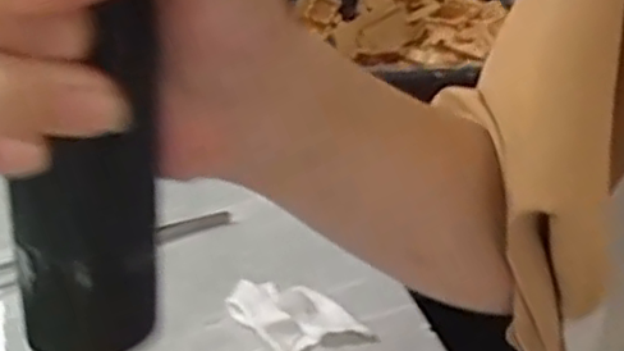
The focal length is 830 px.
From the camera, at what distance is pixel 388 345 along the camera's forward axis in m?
0.385

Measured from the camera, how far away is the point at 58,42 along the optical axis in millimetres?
157

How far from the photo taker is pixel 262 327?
374 millimetres

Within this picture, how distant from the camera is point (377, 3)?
1.124 metres

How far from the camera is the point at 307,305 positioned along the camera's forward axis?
394mm

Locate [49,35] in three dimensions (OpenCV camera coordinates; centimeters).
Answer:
(-5.0, -2.7, 15.5)

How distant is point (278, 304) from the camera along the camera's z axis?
0.390 m

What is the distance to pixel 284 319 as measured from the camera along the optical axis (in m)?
0.377

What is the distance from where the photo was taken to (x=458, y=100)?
0.345 meters

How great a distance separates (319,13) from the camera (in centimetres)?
113.1
